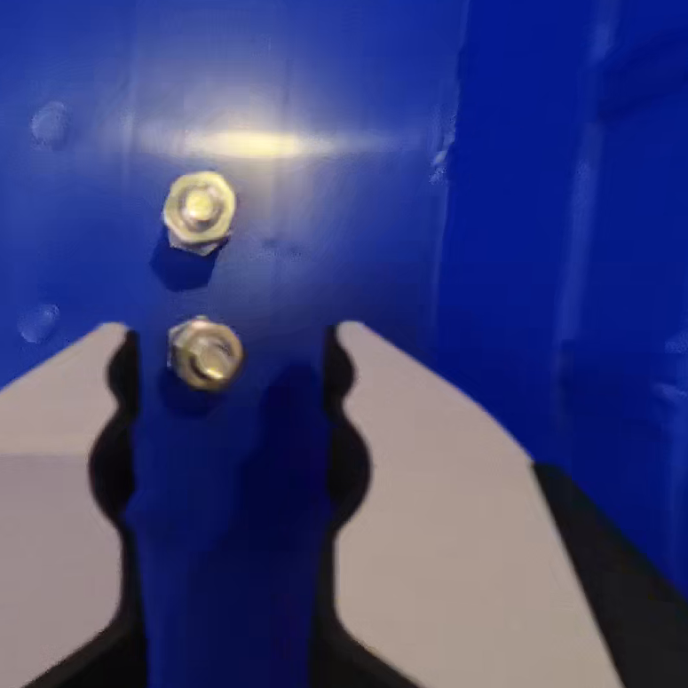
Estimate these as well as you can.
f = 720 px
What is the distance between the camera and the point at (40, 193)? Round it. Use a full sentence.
From the look of it, the point at (40, 193) is 0.16 m from the camera.
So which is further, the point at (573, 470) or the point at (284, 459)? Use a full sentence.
Depth comparison of the point at (573, 470) and the point at (284, 459): the farther is the point at (284, 459).
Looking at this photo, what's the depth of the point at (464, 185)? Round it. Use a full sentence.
The point at (464, 185) lies at roughly 0.17 m from the camera.
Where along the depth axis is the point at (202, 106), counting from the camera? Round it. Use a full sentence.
The estimated depth of the point at (202, 106) from the camera is 0.17 m.
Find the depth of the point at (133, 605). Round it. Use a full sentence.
In camera coordinates, the point at (133, 605) has a depth of 0.07 m.
